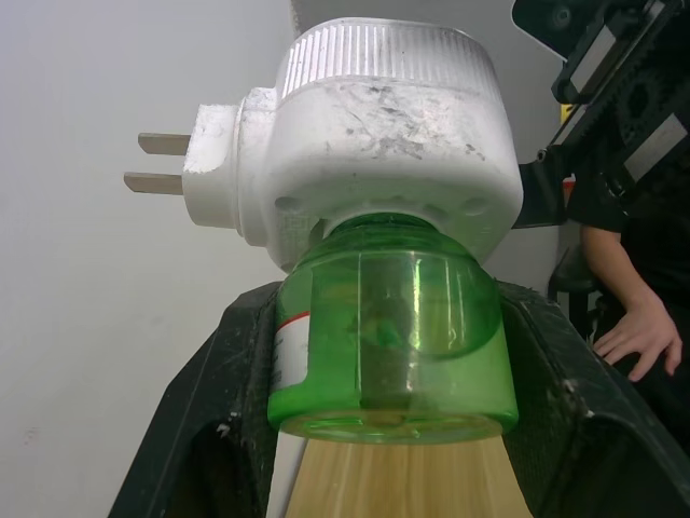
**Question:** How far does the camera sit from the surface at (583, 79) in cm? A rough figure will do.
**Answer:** 12 cm

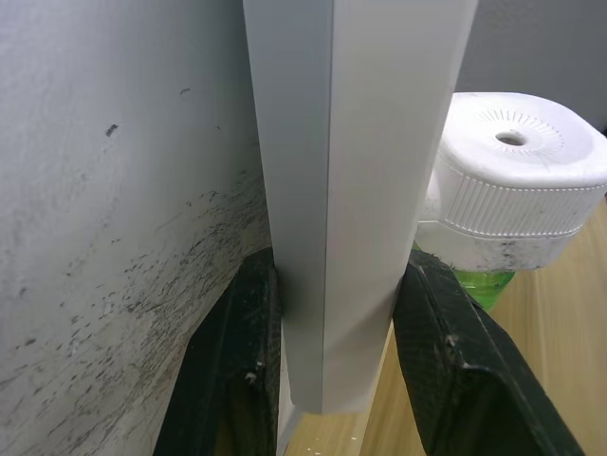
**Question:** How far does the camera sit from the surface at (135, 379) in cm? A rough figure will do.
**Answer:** 9 cm

